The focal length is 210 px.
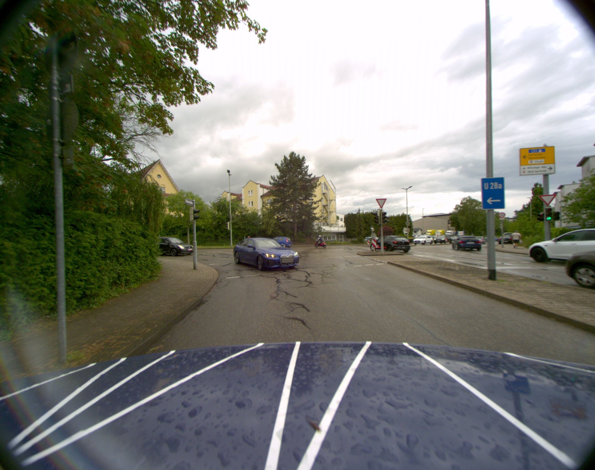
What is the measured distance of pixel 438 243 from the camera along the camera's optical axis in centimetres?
3594

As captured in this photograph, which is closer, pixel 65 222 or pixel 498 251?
pixel 65 222

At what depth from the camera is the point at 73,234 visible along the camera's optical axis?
13.2 feet

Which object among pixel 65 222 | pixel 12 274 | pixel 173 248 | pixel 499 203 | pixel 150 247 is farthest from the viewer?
pixel 173 248

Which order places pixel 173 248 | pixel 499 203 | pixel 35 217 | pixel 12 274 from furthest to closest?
pixel 173 248 → pixel 499 203 → pixel 35 217 → pixel 12 274

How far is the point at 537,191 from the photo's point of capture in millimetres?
42216

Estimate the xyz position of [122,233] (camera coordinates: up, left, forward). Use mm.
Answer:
(106, 4589, 5431)

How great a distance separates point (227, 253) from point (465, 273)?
55.7 ft

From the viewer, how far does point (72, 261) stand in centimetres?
402

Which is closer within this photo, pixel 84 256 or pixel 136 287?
pixel 84 256

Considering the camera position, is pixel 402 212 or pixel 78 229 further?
pixel 402 212

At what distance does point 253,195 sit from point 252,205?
2795 mm

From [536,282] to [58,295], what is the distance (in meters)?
12.2

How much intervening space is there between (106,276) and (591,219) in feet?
74.6

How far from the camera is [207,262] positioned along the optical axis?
44.0 feet

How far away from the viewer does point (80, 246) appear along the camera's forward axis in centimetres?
400

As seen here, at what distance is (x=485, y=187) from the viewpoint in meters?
5.80

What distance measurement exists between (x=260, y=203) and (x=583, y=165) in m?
61.4

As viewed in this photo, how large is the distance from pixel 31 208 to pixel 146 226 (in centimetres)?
326

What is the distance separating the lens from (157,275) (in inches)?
318

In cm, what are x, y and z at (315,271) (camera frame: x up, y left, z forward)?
(-153, -73, 931)

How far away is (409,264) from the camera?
1024 centimetres

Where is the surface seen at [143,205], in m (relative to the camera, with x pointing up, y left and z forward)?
(0.98, 4.80, 6.45)
